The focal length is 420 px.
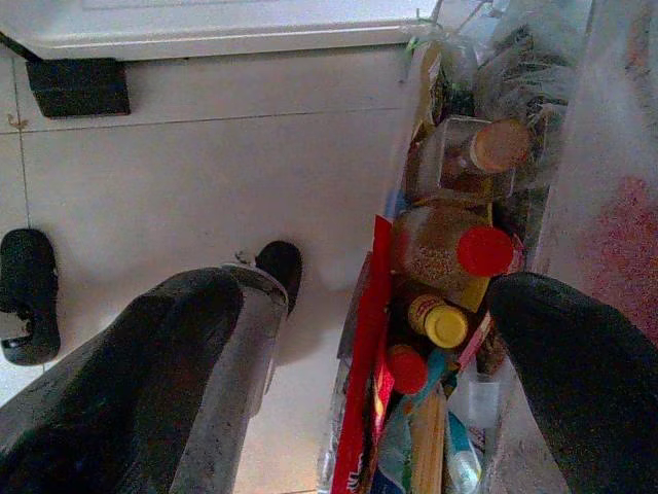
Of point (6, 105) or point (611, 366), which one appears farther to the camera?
point (6, 105)

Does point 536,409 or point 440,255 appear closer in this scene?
point 536,409

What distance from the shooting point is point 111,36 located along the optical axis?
1.760 feet

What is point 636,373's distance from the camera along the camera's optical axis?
0.063m

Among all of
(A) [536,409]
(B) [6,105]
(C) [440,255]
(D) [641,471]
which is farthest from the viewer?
(B) [6,105]

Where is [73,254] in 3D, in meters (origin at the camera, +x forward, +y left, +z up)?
(0.612, 0.384, -0.016)

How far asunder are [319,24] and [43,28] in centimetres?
35.0

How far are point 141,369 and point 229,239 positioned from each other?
23.04 inches

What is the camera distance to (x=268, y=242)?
25.09 inches

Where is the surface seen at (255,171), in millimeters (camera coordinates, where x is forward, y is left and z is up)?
(628, 114, 110)

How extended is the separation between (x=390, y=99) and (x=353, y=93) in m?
0.058

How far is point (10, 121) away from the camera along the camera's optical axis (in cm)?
59.4

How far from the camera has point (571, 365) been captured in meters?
0.073

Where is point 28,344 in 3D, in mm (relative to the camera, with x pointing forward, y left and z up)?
(578, 426, -141)

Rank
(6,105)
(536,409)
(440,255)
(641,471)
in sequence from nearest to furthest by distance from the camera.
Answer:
1. (641,471)
2. (536,409)
3. (440,255)
4. (6,105)

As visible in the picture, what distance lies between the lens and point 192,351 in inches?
3.03

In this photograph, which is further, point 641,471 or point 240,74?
point 240,74

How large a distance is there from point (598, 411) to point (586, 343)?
11mm

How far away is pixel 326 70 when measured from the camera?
626mm

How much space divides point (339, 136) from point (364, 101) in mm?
66

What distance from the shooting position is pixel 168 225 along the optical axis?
0.622 m

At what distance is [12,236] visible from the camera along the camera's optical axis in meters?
0.591
